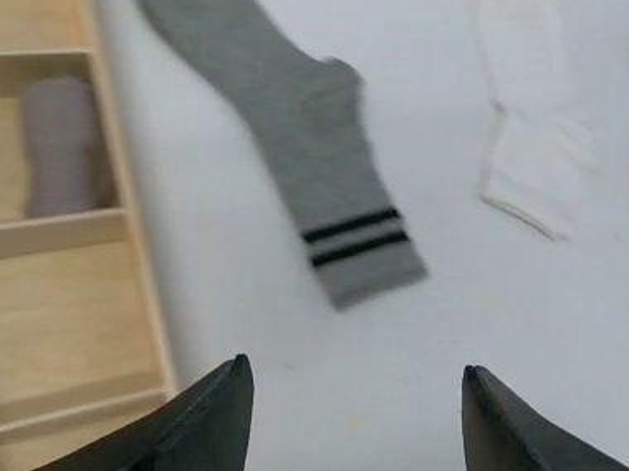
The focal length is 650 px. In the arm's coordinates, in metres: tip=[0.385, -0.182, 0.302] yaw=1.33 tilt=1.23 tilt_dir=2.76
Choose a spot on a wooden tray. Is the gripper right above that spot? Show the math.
Wooden tray: pixel (10, 344)
Spot straight below the gripper: (211, 463)
Error right in the image ≈ -0.124 m
Error up in the image ≈ 0.063 m
Image right, in the arm's axes = (cos(yaw), sin(yaw)) = (cos(1.33), sin(1.33)) = (0.238, 0.971)
Image up, in the arm's axes = (-sin(yaw), cos(yaw)) = (-0.971, 0.238)
Move = error right × image right + error up × image up = -0.124 × (0.238, 0.971) + 0.063 × (-0.971, 0.238) = (-0.091, -0.105) m
Goal = tip + move = (0.385, -0.182) + (-0.091, -0.105) = (0.294, -0.287) m
Distance to move = √((-0.091)² + (-0.105)²) = 0.139 m
Lined up (within 0.02 m)? 0.139 ≥ 0.02, so no
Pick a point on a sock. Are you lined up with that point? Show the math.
Sock: pixel (297, 101)
Spot straight below the gripper: (211, 463)
Error right in the image ≈ 0.036 m
Error up in the image ≈ 0.262 m
Image right, in the arm's axes = (cos(yaw), sin(yaw)) = (cos(1.33), sin(1.33)) = (0.238, 0.971)
Image up, in the arm's axes = (-sin(yaw), cos(yaw)) = (-0.971, 0.238)
Move = error right × image right + error up × image up = 0.036 × (0.238, 0.971) + 0.262 × (-0.971, 0.238) = (-0.246, 0.097) m
Goal = tip + move = (0.385, -0.182) + (-0.246, 0.097) = (0.139, -0.085) m
Distance to move = √((-0.246)² + 0.097²) = 0.264 m
Lined up (within 0.02 m)? 0.264 ≥ 0.02, so no
